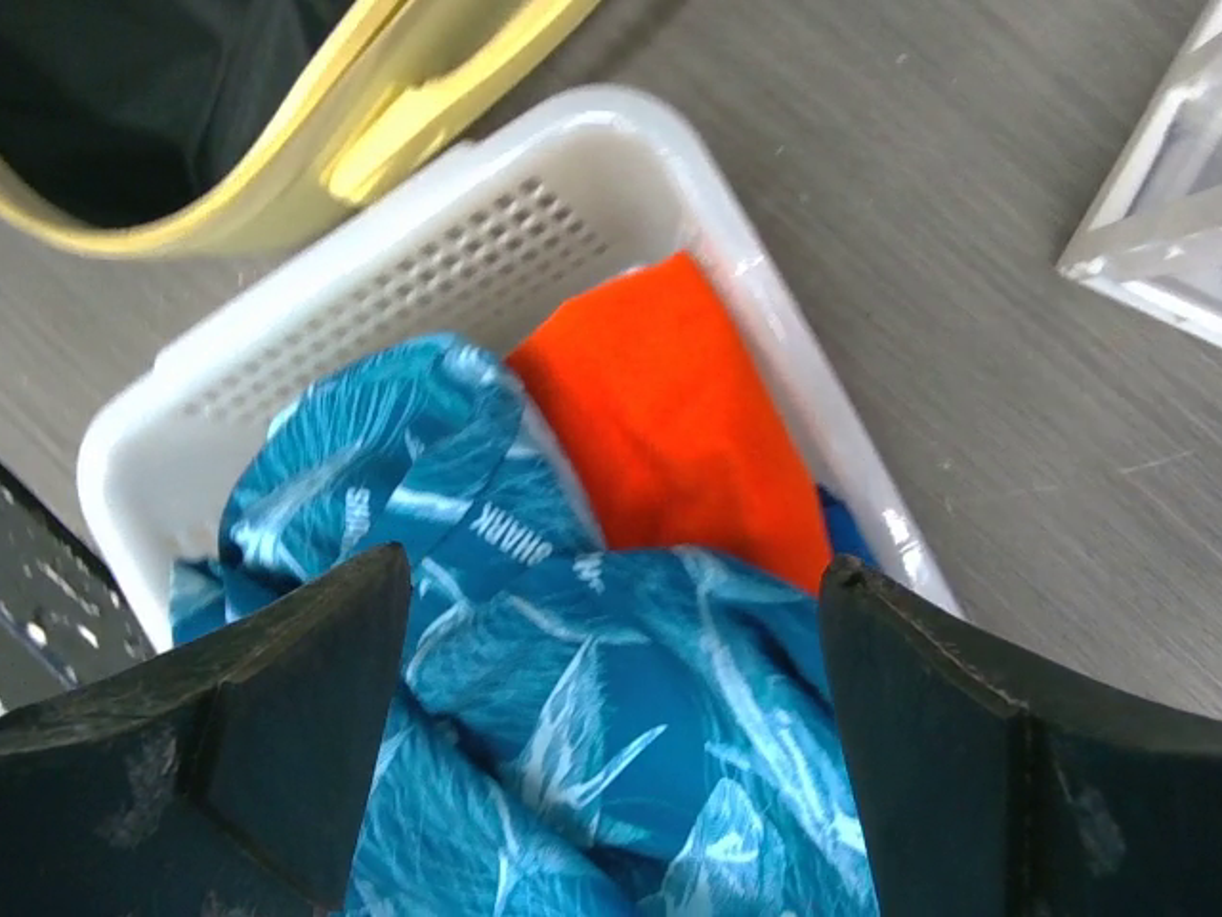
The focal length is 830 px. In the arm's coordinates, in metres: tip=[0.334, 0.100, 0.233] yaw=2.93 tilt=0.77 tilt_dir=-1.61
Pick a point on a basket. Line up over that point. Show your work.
Basket: pixel (554, 205)
Going straight down, the gripper lands at: (670, 488)
Gap right in the image ≈ -0.045 m
Gap up in the image ≈ 0.093 m
Image right, in the arm's axes = (cos(yaw), sin(yaw)) = (cos(2.93), sin(2.93)) = (-0.978, 0.210)
Image up, in the arm's axes = (-sin(yaw), cos(yaw)) = (-0.210, -0.978)
Move = gap right × image right + gap up × image up = -0.045 × (-0.978, 0.210) + 0.093 × (-0.210, -0.978) = (0.024, -0.100) m
Goal = tip + move = (0.334, 0.100) + (0.024, -0.100) = (0.358, 0.000) m
Distance to move = √(0.024² + (-0.100)²) = 0.103 m
Lined up to begin with (within 0.02 m)? 0.103 ≥ 0.02, so no
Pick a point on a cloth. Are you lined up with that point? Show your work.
Cloth: pixel (610, 782)
Going straight down, the gripper lands at: (670, 488)
Gap right in the image ≈ -0.017 m
Gap up in the image ≈ -0.089 m
Image right, in the arm's axes = (cos(yaw), sin(yaw)) = (cos(2.93), sin(2.93)) = (-0.978, 0.210)
Image up, in the arm's axes = (-sin(yaw), cos(yaw)) = (-0.210, -0.978)
Move = gap right × image right + gap up × image up = -0.017 × (-0.978, 0.210) + (-0.089) × (-0.210, -0.978) = (0.035, 0.083) m
Goal = tip + move = (0.334, 0.100) + (0.035, 0.083) = (0.369, 0.183) m
Distance to move = √(0.035² + 0.083²) = 0.090 m
Lined up (within 0.02 m)? 0.090 ≥ 0.02, so no
